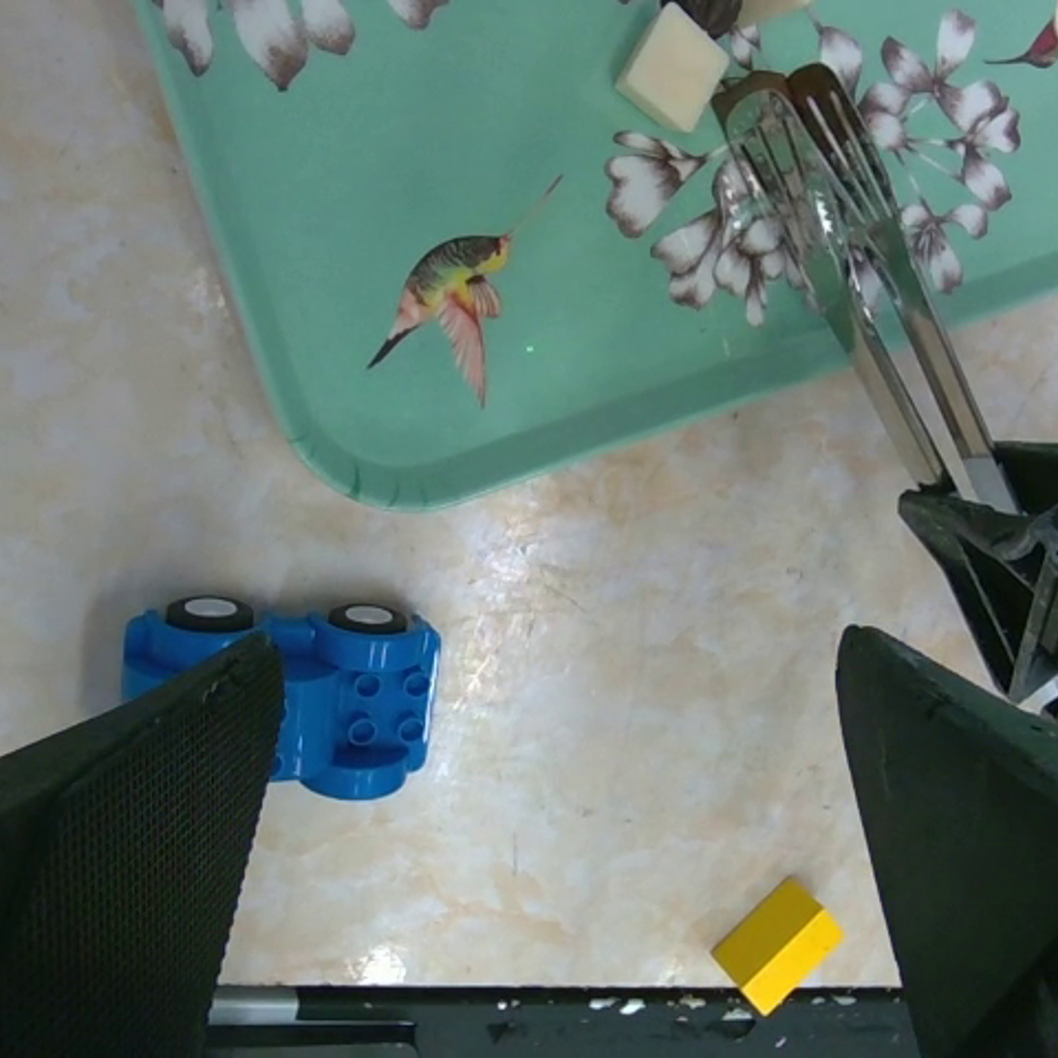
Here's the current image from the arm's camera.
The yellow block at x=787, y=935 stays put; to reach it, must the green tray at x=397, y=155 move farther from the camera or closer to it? farther
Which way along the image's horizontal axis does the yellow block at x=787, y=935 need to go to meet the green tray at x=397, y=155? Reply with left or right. left
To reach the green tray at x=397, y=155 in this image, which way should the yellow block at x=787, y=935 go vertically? up
